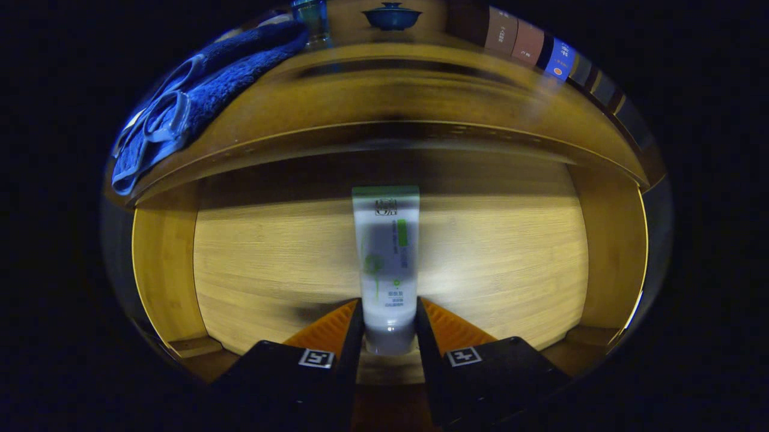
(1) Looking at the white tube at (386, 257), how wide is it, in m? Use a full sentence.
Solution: The white tube at (386, 257) has a width of 0.030 m.
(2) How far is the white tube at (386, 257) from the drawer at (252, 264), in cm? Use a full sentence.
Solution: The distance separating the white tube at (386, 257) and the drawer at (252, 264) is roughly 10.7 cm.
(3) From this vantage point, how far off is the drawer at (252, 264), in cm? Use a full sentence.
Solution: Seen from the camera, the drawer at (252, 264) lies at a depth of 12.2 cm.
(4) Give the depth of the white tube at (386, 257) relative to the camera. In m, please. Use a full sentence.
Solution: The range from the camera to the white tube at (386, 257) is 0.103 m.
